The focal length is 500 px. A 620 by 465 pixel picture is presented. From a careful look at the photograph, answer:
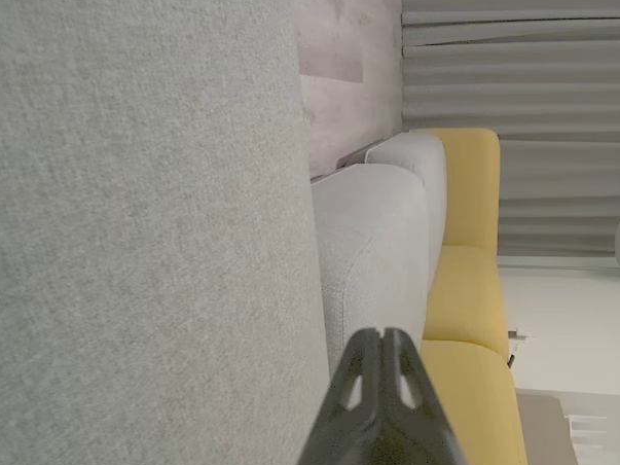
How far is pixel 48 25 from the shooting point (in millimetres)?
200

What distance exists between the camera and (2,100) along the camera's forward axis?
175 mm

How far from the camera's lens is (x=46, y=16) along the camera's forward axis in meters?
0.198

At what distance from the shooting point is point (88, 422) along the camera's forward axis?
0.654 feet

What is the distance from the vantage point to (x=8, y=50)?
180 millimetres

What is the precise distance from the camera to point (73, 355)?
0.194m

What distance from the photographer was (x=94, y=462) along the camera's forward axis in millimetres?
199

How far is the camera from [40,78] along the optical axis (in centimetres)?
19.2

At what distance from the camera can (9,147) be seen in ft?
0.577
